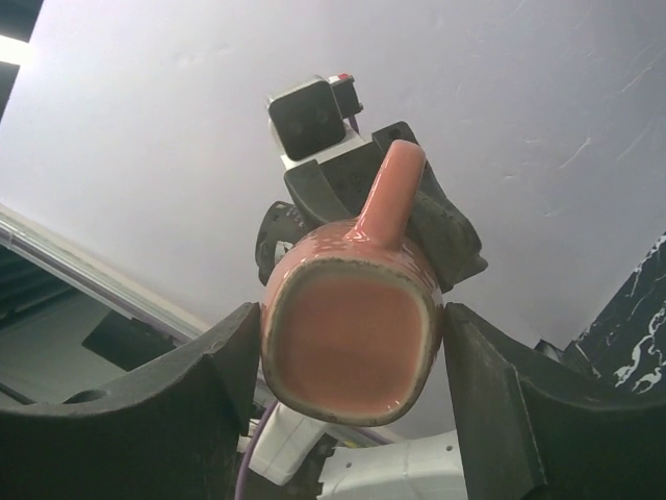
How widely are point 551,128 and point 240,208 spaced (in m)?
0.484

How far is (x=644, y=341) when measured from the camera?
0.506 meters

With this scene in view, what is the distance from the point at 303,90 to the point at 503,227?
0.490m

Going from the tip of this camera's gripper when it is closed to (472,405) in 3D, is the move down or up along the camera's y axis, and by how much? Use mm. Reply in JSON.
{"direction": "down", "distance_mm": 20}

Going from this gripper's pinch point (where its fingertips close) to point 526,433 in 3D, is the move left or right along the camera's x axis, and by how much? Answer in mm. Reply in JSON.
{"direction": "right", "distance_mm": 32}

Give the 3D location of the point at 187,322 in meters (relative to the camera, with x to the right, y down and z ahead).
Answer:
(-0.243, 0.122, 0.774)

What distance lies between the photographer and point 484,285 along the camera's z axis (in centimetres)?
70.1

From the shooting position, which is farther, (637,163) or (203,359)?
(637,163)

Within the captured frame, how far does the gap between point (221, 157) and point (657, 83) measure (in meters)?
0.641

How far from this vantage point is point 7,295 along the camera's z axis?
10.975 ft

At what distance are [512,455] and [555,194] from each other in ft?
2.146

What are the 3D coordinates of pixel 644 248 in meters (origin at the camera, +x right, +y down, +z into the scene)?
(0.435, -0.002, 0.599)

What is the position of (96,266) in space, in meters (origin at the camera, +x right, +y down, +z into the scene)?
(-0.401, 0.028, 0.788)

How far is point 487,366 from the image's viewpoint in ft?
0.318

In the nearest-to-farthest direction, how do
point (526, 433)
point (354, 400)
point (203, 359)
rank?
point (526, 433), point (203, 359), point (354, 400)

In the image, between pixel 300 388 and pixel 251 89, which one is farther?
pixel 251 89

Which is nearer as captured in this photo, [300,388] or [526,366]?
[526,366]

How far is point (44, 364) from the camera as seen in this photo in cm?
318.8

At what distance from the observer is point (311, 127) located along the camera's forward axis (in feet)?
0.936

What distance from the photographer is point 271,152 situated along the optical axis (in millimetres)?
703

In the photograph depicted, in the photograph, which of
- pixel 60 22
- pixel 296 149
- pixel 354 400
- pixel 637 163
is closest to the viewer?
pixel 354 400

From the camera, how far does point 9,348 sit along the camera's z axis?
10.504 feet

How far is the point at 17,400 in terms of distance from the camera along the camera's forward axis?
9.659ft

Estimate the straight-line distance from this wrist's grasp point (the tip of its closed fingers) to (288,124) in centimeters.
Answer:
16.6

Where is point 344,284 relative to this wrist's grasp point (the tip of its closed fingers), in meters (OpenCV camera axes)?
(0.002, -0.010, -0.035)

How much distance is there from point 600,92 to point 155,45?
0.653m
